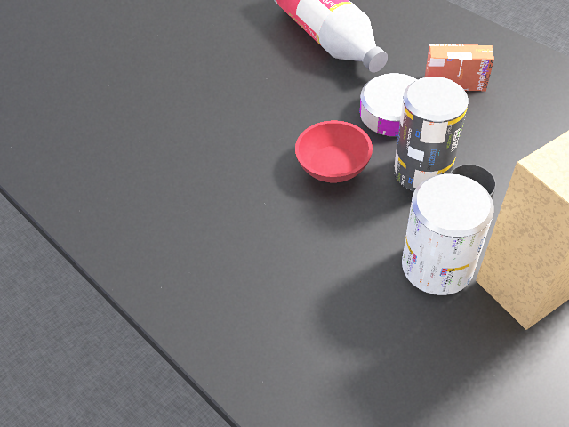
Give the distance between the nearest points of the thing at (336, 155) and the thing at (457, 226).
9.9cm.
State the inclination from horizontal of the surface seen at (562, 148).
0 deg.
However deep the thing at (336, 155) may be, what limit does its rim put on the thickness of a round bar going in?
8.2cm.
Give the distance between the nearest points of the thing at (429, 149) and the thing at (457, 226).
6.0cm.
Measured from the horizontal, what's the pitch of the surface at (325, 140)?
53 deg.
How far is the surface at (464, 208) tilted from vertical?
90 deg.
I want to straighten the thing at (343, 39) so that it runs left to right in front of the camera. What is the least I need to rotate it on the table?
59 deg.
